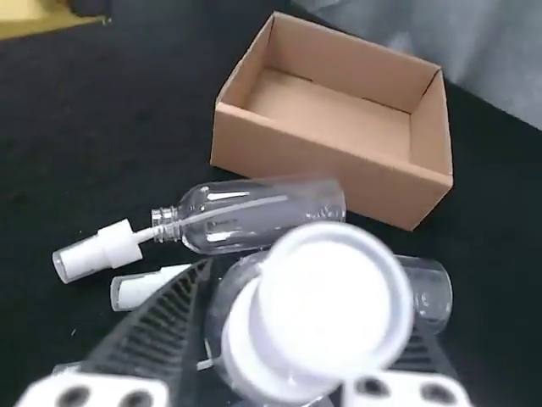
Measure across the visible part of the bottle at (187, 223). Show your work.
Physical span ≈ 15.2 cm
Edges: (71, 245), (343, 195)
Apparent span = √((343 - 71)² + (245 - 195)²) = 277 px
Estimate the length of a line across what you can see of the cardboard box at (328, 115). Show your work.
Physical span ≈ 15.3 cm
Edges: (226, 82), (450, 156)
Apparent span = √((450 - 226)² + (156 - 82)²) = 236 px
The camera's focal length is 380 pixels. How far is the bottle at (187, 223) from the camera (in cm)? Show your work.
Distance = focal length · physical span / apparent span = 380 · 15.2 / 277 = 20.9 cm
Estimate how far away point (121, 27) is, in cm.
35.5
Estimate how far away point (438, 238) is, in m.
0.265
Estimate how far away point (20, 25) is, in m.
0.128
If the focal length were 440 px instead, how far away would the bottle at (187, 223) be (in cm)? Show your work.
Distance = focal length · physical span / apparent span = 440 · 15.2 / 277 = 24.1 cm
